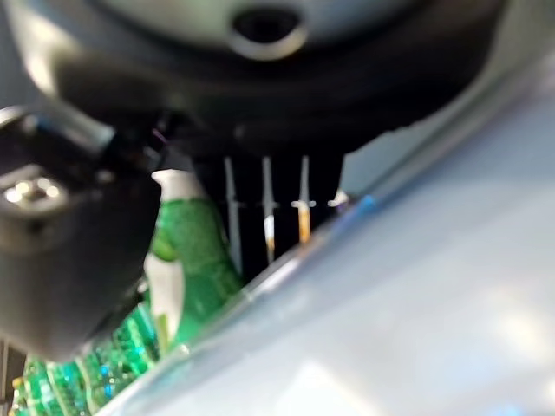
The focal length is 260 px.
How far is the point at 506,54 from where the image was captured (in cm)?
10.7

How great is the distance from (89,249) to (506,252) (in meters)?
0.132

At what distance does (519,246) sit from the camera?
3.68 inches

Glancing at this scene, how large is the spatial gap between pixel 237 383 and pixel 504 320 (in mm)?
106

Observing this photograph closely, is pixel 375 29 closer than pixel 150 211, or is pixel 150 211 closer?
pixel 375 29

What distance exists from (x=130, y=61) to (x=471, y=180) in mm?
124

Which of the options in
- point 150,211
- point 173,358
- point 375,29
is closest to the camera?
point 375,29

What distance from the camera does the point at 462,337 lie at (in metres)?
0.092

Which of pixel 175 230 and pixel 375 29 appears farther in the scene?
pixel 175 230

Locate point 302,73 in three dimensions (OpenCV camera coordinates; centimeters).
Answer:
(0.5, -3.0, 5.4)

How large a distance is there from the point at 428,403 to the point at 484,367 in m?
0.022

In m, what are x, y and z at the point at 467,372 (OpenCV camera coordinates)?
(0.065, 0.053, 0.088)

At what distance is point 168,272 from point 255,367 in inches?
2.34

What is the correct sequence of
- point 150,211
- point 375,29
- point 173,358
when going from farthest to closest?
point 173,358, point 150,211, point 375,29

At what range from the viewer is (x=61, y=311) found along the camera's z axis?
6.5cm

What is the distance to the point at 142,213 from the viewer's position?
0.232ft

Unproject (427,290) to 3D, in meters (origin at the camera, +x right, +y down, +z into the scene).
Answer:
(0.058, 0.028, 0.101)

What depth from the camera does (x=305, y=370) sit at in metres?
0.110

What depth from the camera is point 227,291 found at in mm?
100

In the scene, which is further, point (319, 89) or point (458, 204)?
point (458, 204)

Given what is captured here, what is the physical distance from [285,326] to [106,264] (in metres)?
0.078

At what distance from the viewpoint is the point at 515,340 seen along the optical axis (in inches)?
3.38

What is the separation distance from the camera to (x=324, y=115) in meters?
0.064
